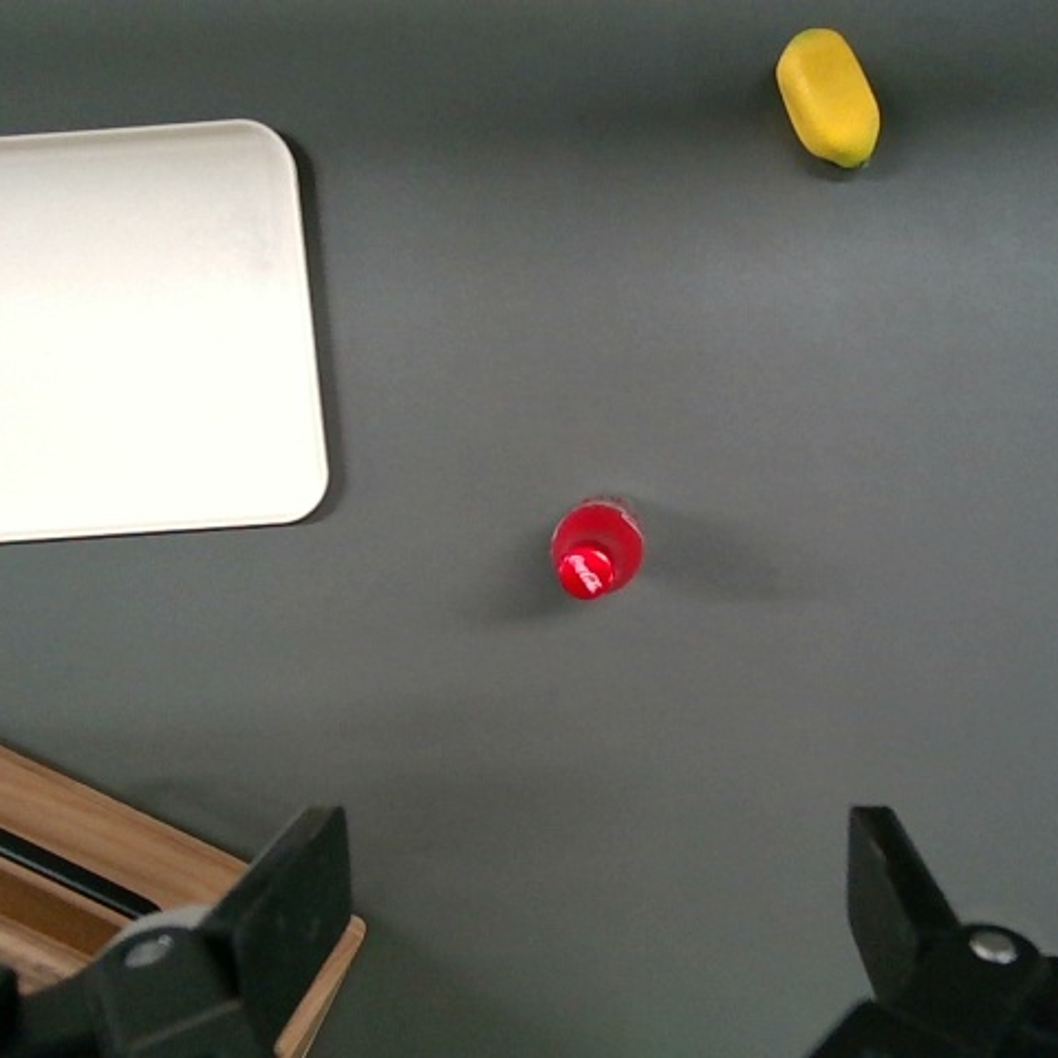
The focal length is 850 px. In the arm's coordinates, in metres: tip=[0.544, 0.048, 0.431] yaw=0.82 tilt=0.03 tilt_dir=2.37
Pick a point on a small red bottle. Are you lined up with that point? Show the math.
Small red bottle: pixel (596, 549)
Where the gripper would land: (629, 558)
Error right in the picture ≈ -0.018 m
Error up in the picture ≈ 0.009 m
Picture right, in the arm's axes = (cos(yaw), sin(yaw)) = (cos(0.82), sin(0.82)) = (0.682, 0.731)
Picture up, in the arm's axes = (-sin(yaw), cos(yaw)) = (-0.731, 0.682)
Move = error right × picture right + error up × picture up = -0.018 × (0.682, 0.731) + 0.009 × (-0.731, 0.682) = (-0.019, -0.007) m
Goal = tip + move = (0.544, 0.048) + (-0.019, -0.007) = (0.525, 0.041) m
Distance to move = √((-0.019)² + (-0.007)²) = 0.02025 m
Lined up (within 0.02 m)? 0.02025 ≥ 0.02, so no
